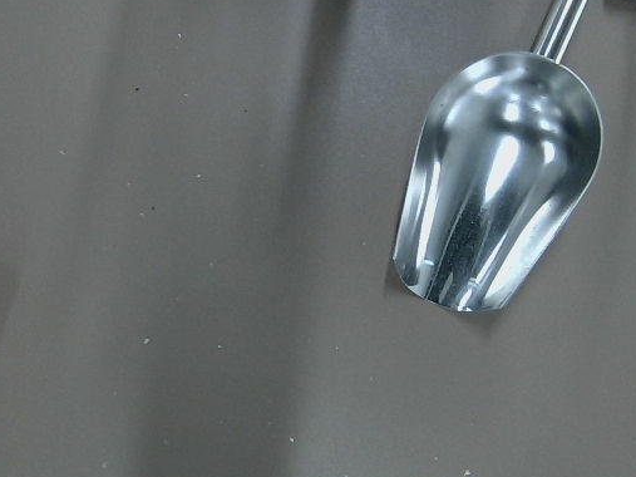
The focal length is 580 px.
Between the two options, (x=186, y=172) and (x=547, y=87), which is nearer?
(x=547, y=87)

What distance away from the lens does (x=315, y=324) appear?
0.349 m

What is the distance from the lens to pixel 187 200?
357mm

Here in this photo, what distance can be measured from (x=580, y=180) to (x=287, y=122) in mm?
174

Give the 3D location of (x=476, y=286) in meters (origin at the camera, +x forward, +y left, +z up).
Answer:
(0.327, -0.089, -0.027)

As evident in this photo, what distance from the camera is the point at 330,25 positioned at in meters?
0.366

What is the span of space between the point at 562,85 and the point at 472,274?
11.5cm

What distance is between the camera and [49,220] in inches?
14.06

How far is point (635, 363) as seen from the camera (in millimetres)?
342

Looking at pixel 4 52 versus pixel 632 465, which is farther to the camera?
pixel 4 52

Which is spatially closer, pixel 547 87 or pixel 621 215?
pixel 547 87

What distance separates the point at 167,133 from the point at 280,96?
74 mm

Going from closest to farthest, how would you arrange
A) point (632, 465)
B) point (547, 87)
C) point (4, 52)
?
point (547, 87)
point (632, 465)
point (4, 52)

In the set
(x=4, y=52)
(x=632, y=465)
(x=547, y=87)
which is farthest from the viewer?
(x=4, y=52)

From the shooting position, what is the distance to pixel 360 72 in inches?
14.27

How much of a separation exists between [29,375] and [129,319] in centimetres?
6.7

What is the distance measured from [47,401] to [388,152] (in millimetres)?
252

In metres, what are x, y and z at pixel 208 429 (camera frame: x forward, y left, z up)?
(0.344, 0.064, -0.112)

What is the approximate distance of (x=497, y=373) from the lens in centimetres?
34.4

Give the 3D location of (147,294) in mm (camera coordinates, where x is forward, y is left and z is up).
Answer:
(352, 102, -33)

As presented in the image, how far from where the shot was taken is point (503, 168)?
1.060ft

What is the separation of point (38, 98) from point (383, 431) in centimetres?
29.4

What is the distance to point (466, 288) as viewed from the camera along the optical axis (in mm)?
328
